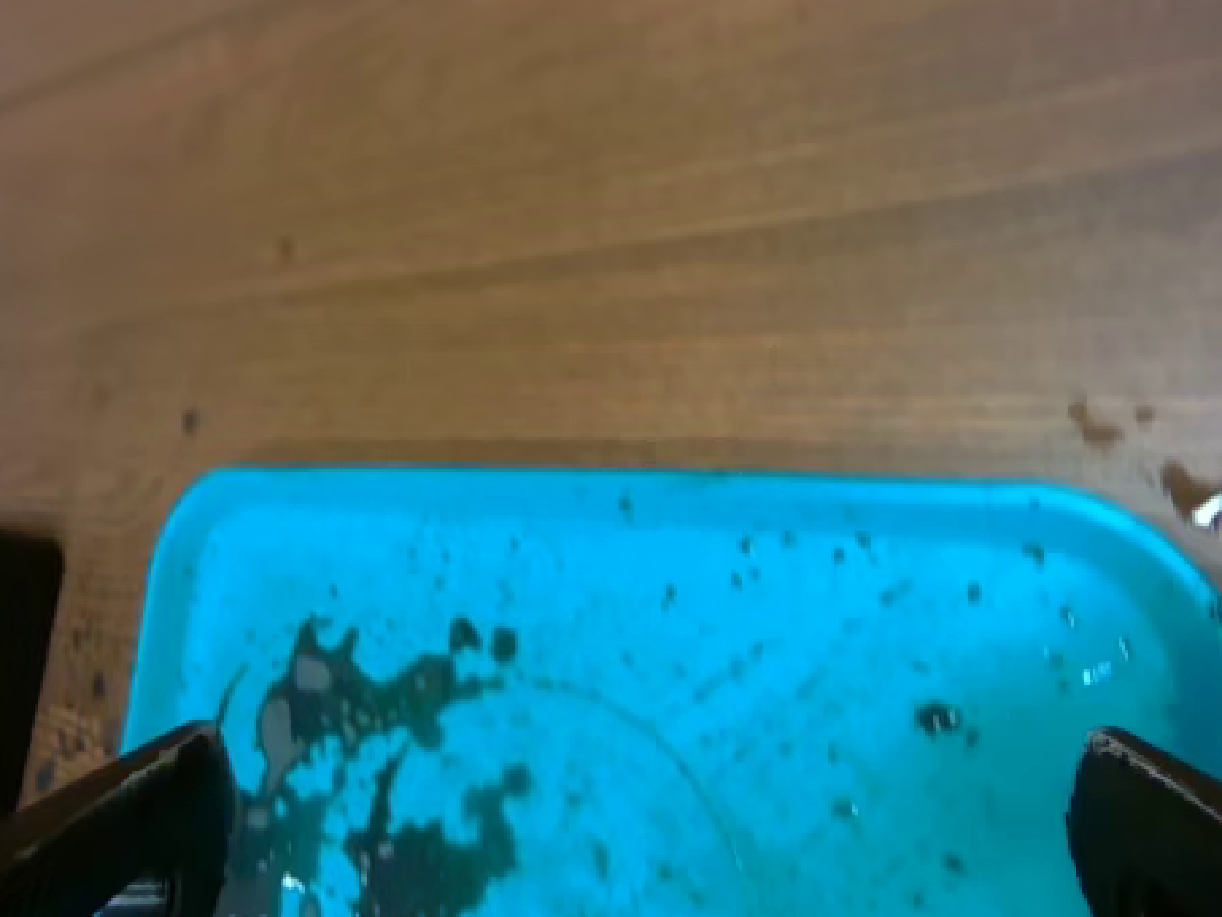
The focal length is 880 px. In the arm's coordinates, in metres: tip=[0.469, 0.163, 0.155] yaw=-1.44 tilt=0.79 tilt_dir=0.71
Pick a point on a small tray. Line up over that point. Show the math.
Small tray: at (621, 702)
Going straight down, the gripper lands at: (938, 693)
Offset right in the picture ≈ -0.098 m
Offset up in the picture ≈ -0.005 m
Picture right, in the arm's axes = (cos(yaw), sin(yaw)) = (cos(-1.44), sin(-1.44)) = (0.130, -0.991)
Picture up, in the arm's axes = (-sin(yaw), cos(yaw)) = (0.991, 0.130)
Move = offset right × picture right + offset up × picture up = -0.098 × (0.130, -0.991) + (-0.005) × (0.991, 0.130) = (-0.018, 0.096) m
Target = tip + move = (0.469, 0.163) + (-0.018, 0.096) = (0.451, 0.259) m
Length of the move = √((-0.018)² + 0.096²) = 0.098 m
Lined up already (within 0.02 m)? 0.098 ≥ 0.02, so no
